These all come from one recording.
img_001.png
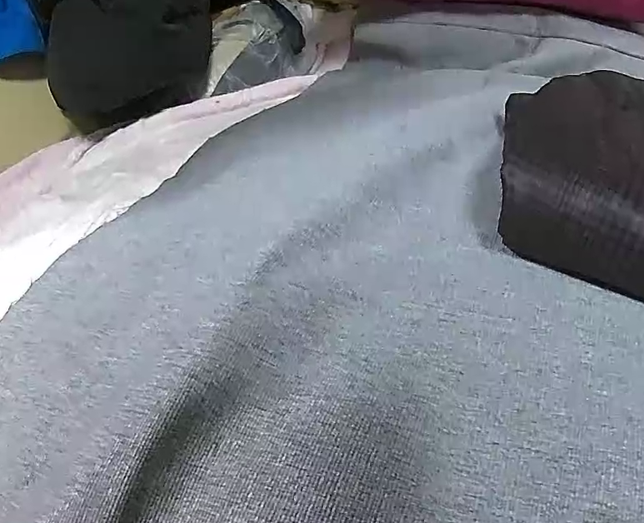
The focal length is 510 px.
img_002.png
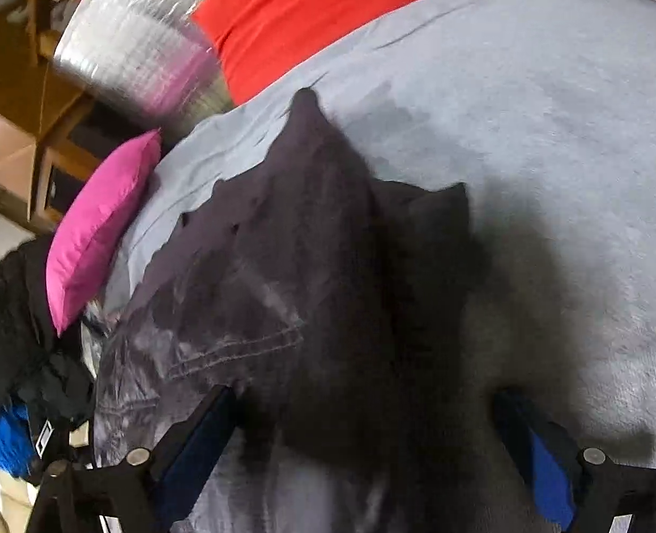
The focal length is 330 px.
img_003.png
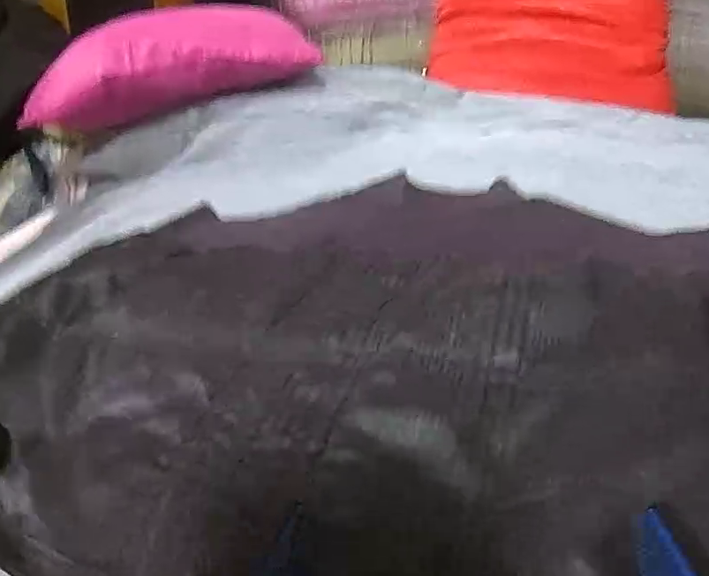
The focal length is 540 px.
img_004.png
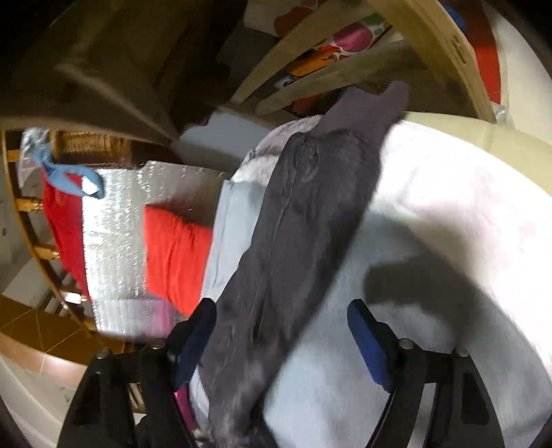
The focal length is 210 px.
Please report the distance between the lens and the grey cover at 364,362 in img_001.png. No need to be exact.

170mm

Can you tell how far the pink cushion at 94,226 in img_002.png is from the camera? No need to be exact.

459mm

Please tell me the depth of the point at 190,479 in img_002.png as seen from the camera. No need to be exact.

74mm

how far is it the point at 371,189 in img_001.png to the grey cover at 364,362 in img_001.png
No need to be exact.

125mm

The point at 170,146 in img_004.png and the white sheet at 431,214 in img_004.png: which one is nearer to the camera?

The white sheet at 431,214 in img_004.png

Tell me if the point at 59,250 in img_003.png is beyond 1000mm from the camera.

No

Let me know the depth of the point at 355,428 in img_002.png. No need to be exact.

89mm

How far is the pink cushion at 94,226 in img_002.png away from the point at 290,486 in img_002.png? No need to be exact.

558mm

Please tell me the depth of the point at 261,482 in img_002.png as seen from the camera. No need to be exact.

99mm

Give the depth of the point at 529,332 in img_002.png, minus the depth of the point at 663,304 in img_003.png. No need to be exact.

-131mm

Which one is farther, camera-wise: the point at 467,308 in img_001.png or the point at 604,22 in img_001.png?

The point at 604,22 in img_001.png

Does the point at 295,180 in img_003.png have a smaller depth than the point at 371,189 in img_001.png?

No

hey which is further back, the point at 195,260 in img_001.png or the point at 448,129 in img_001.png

The point at 448,129 in img_001.png

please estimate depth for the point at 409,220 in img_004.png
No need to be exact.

139mm

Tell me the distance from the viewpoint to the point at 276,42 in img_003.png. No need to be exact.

622mm

